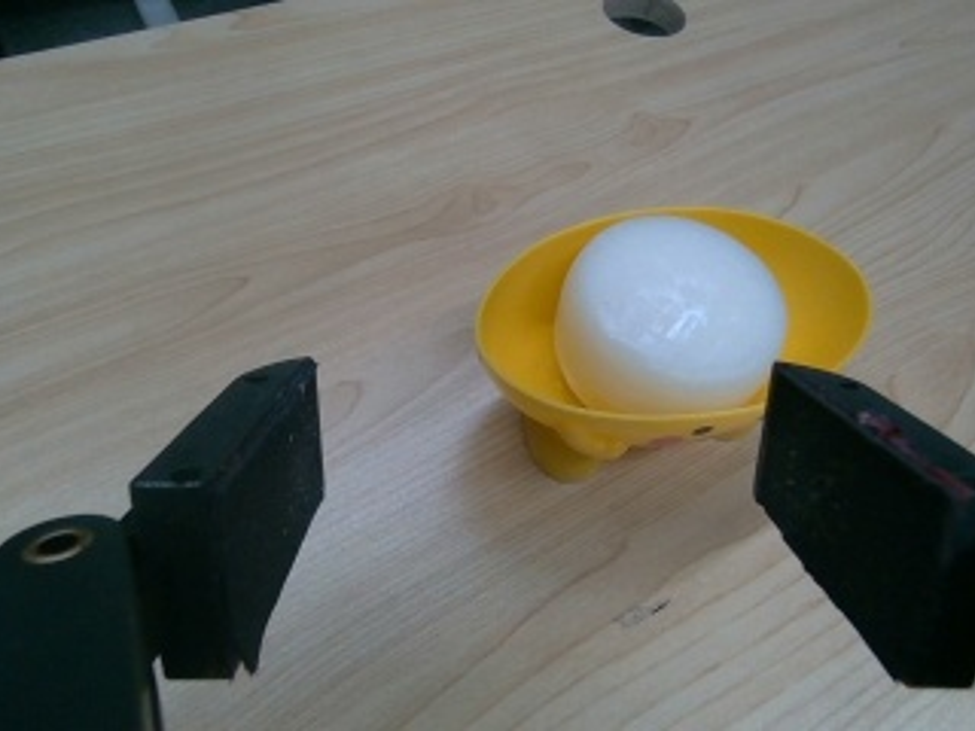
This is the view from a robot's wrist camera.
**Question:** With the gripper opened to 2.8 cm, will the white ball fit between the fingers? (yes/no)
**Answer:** No

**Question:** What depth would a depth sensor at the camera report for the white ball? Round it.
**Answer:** 18 cm

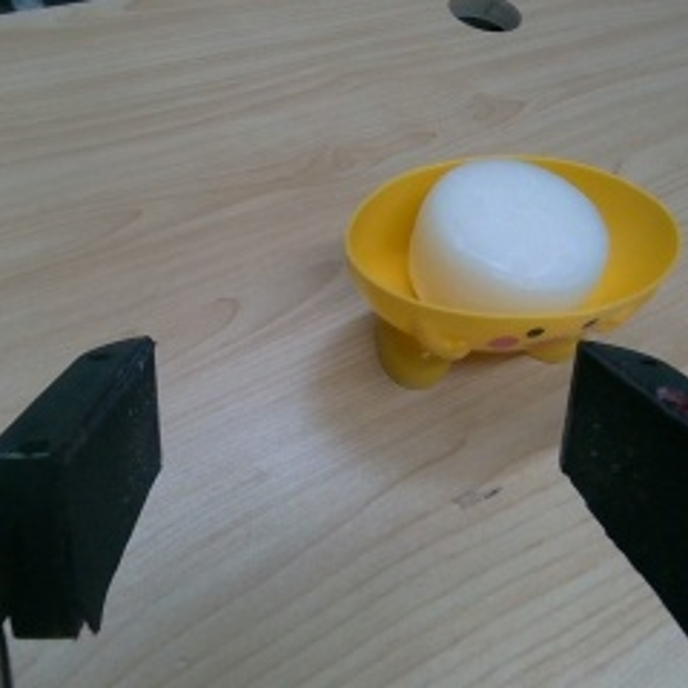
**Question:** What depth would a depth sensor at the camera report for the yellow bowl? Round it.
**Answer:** 21 cm

